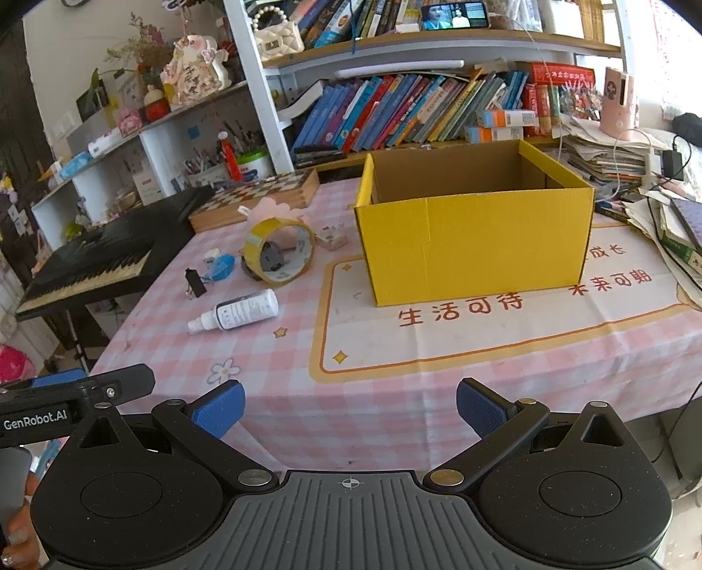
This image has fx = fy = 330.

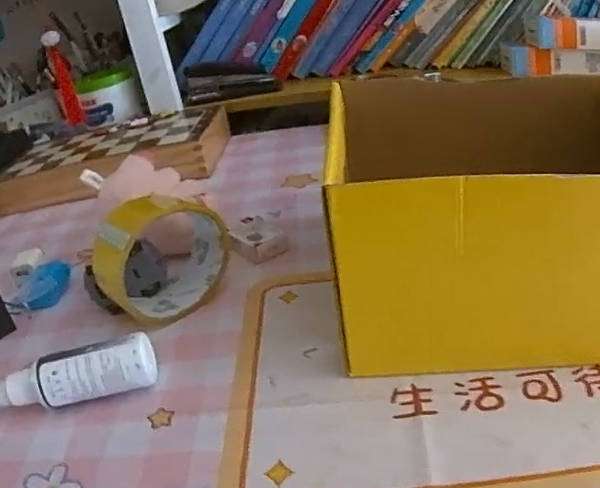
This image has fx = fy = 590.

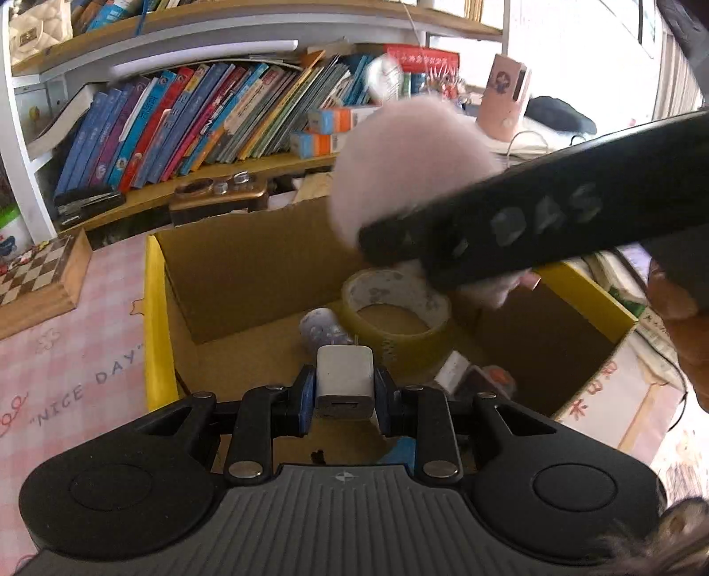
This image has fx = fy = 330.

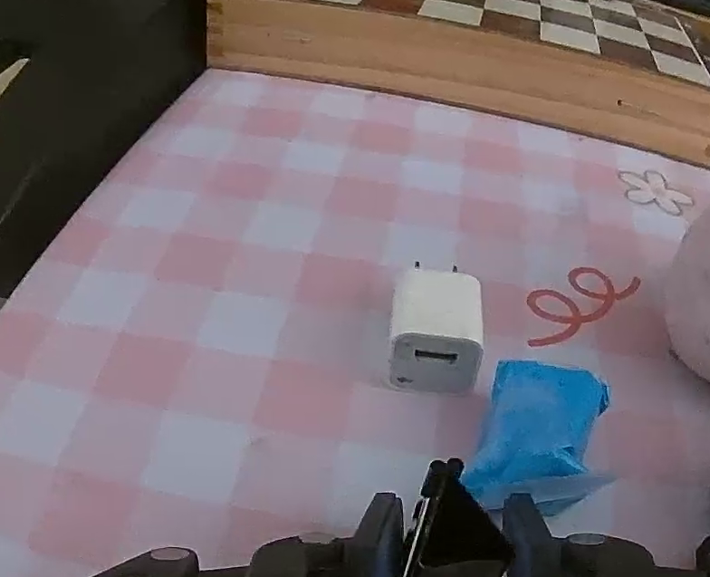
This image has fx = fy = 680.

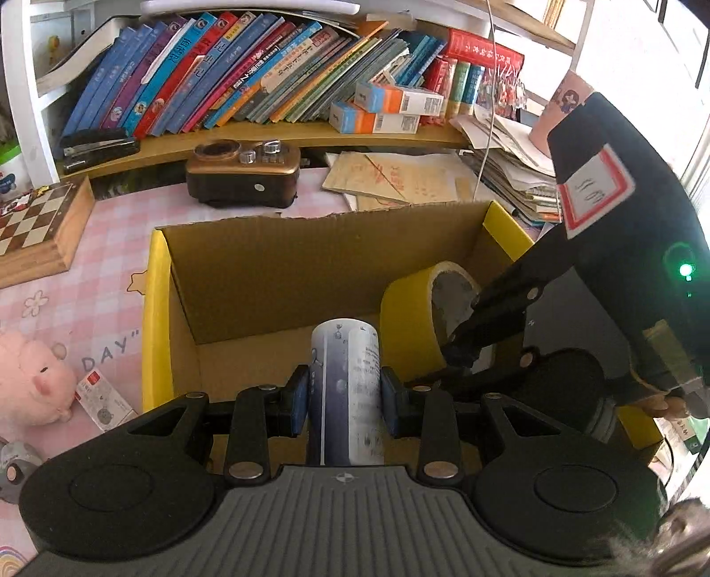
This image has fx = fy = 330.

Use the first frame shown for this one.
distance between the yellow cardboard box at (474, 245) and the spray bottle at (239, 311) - 26.5 cm
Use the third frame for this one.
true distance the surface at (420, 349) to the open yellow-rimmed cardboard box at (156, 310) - 18.2 cm
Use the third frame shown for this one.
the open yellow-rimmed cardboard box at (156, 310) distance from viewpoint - 15.4 cm
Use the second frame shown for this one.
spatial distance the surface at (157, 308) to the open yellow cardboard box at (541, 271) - 26.5 cm
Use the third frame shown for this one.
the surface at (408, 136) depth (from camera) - 10.9 cm
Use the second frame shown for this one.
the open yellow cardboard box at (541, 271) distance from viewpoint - 28.5 cm
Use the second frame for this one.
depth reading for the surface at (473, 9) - 75.8 cm
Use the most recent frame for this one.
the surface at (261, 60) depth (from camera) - 38.8 cm
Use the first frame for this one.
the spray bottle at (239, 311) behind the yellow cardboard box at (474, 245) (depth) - 6.8 cm
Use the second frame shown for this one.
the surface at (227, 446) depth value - 29.7 cm
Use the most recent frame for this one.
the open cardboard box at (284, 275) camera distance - 21.9 cm
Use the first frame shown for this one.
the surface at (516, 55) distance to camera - 64.2 cm
